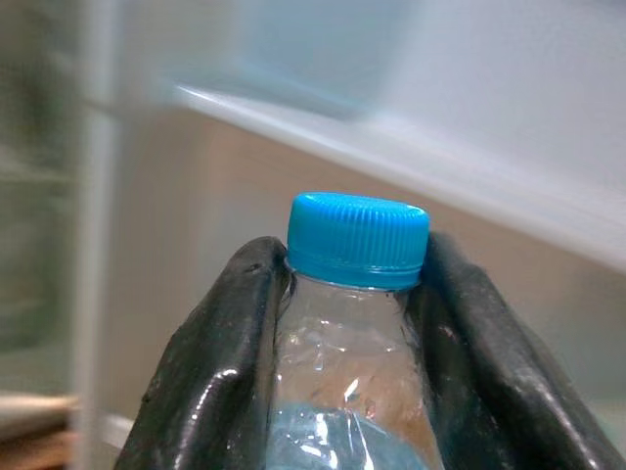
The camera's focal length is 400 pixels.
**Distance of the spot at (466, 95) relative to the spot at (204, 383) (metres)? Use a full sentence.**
The real-world distance between the spot at (204, 383) and the spot at (466, 95) is approximately 0.184 metres.

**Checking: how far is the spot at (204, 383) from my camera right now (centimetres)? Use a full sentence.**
The camera sees the spot at (204, 383) at a depth of 5.7 centimetres.

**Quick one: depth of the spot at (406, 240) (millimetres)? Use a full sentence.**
Along the camera's viewing axis, the spot at (406, 240) is 79 millimetres out.

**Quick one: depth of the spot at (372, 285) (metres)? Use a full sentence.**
In camera coordinates, the spot at (372, 285) has a depth of 0.080 metres.

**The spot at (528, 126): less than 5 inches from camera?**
no

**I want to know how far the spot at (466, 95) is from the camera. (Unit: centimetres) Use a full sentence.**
The spot at (466, 95) appears at a camera distance of 19.1 centimetres.

